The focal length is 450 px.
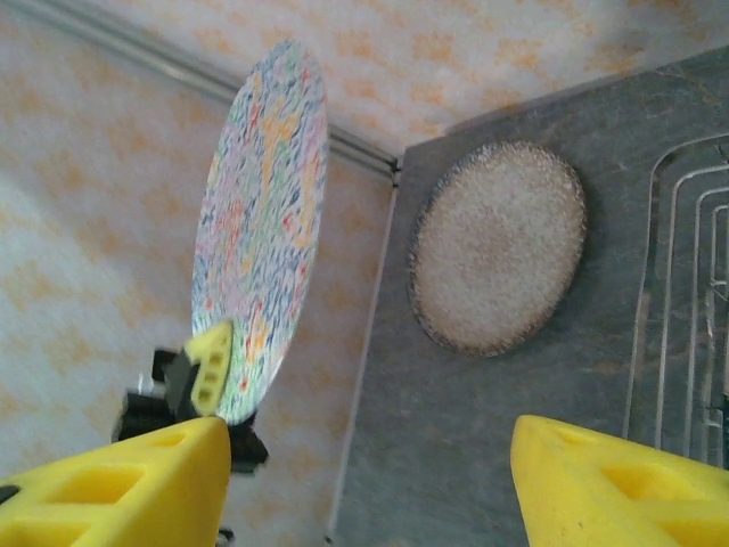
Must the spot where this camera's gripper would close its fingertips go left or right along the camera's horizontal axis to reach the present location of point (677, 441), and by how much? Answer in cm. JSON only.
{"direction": "right", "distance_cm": 25.5}

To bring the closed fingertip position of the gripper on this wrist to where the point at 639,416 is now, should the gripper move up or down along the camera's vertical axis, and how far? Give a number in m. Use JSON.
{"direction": "down", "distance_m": 0.095}

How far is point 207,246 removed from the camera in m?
0.398

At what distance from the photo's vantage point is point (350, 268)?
80.1cm

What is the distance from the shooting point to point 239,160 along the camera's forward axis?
1.166 feet

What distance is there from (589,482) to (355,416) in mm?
681

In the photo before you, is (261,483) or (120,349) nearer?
(120,349)

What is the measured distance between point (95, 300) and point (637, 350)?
624 millimetres

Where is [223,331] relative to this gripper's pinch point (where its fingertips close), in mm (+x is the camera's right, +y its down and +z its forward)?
(-103, 8, 221)

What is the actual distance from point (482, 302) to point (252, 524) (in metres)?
0.513

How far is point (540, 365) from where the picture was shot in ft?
1.571

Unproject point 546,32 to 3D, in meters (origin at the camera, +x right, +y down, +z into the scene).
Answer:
(0.175, -0.235, 0.437)

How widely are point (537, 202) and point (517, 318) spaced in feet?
0.452

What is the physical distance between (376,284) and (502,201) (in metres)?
0.293

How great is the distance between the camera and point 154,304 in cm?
61.3

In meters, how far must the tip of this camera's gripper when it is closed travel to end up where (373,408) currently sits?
0.617

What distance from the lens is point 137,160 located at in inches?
23.49

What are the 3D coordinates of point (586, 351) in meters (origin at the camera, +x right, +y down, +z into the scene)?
(0.217, 0.082, 0.443)

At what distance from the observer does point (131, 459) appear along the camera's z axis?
0.234 feet

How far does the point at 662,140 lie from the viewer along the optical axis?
43.0 cm

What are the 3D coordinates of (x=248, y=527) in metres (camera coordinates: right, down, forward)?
(-0.190, 0.407, 0.698)

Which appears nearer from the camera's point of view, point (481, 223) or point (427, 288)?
point (481, 223)

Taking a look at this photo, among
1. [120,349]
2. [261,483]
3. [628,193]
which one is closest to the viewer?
[628,193]

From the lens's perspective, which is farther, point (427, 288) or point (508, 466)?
point (427, 288)

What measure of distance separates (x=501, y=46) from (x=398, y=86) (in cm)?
15.6

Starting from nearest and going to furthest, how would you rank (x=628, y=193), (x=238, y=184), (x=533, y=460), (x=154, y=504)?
(x=154, y=504) < (x=533, y=460) < (x=238, y=184) < (x=628, y=193)

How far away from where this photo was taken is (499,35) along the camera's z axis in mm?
456
